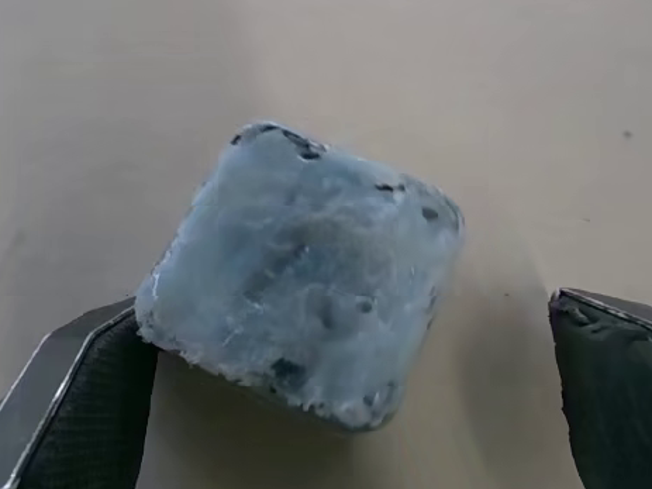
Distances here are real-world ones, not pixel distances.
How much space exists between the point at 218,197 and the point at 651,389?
6.2cm

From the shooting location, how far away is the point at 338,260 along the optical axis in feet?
0.25

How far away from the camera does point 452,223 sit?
8.4 centimetres

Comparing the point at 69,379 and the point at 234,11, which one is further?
the point at 234,11

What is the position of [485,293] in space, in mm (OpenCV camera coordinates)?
(30, 9, 107)

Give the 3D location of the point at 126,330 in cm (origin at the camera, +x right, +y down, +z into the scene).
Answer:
(-3.0, 1.3, 8.1)

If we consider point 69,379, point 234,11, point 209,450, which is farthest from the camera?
point 234,11

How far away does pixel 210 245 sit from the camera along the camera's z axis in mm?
77

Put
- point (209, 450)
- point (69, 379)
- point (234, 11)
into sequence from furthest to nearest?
point (234, 11) > point (209, 450) > point (69, 379)

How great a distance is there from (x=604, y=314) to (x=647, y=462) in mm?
22

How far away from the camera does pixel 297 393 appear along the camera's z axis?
7.2 centimetres

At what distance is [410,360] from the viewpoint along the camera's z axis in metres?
0.08

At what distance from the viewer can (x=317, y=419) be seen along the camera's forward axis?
72 mm

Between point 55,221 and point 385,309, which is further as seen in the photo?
point 55,221

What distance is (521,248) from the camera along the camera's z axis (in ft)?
0.36

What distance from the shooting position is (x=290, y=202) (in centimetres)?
7.8

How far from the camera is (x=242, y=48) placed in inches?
4.77

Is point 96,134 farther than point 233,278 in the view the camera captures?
Yes

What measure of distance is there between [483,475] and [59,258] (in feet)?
0.29

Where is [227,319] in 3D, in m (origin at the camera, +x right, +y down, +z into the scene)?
(-0.013, 0.010, 0.074)

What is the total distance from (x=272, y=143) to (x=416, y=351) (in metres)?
0.04
